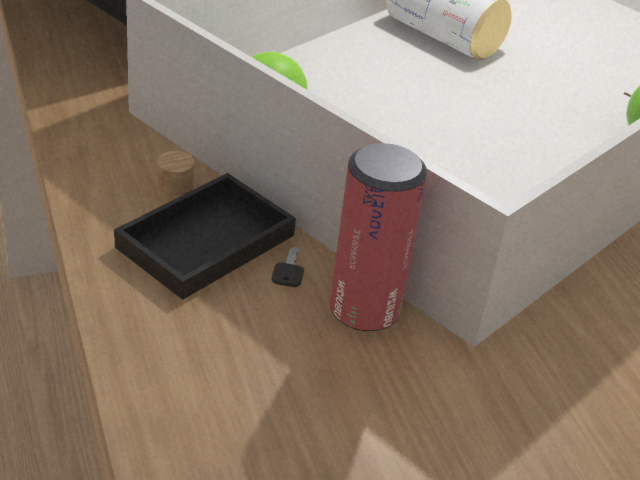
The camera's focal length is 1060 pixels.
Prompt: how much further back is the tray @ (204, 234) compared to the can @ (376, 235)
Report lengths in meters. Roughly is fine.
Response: 0.13

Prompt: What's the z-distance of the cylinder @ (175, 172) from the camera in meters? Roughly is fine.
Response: 0.86

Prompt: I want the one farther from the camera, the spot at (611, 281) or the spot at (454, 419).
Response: spot at (611, 281)

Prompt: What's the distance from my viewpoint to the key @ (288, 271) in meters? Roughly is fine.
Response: 0.81

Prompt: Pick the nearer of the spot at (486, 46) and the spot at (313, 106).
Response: spot at (313, 106)

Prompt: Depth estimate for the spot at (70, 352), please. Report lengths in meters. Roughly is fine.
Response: 1.62

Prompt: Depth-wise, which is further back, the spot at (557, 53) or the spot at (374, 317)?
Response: spot at (557, 53)

